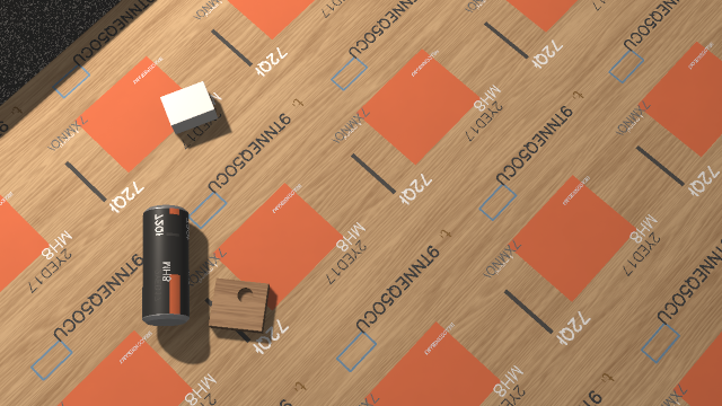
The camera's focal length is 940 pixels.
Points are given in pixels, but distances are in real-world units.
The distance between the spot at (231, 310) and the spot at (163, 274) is 0.090 m.
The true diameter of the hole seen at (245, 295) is 0.018 m.
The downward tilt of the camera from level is 73 degrees.
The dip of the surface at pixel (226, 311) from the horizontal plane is 0 degrees.
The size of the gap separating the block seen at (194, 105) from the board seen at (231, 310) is 0.196 m.
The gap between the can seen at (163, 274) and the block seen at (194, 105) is 0.107 m.
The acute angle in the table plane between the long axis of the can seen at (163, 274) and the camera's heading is 3 degrees.
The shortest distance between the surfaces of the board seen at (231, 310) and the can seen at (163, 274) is 0.023 m.
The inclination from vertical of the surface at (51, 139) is 90 degrees.
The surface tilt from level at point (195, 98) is 0 degrees.
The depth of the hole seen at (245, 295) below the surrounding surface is 0.006 m.
